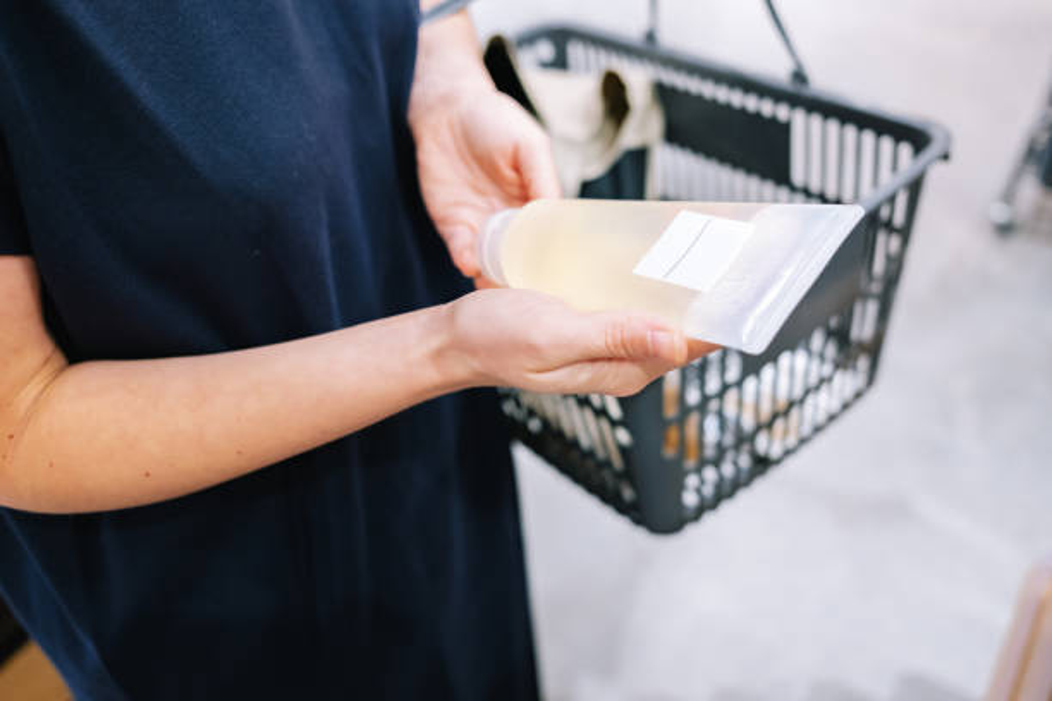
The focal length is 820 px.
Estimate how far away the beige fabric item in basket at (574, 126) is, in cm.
91.2
